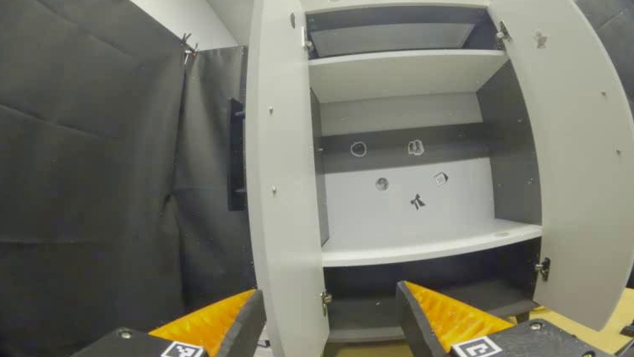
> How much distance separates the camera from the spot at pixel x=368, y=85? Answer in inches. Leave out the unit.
27.0
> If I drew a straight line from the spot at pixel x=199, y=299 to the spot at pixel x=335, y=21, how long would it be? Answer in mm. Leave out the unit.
1300
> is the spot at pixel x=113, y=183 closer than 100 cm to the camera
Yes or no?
yes
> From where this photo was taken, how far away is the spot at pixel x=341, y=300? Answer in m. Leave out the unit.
0.707
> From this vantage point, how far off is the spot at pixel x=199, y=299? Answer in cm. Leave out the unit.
101.4
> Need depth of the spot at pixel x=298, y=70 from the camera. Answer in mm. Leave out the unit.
464
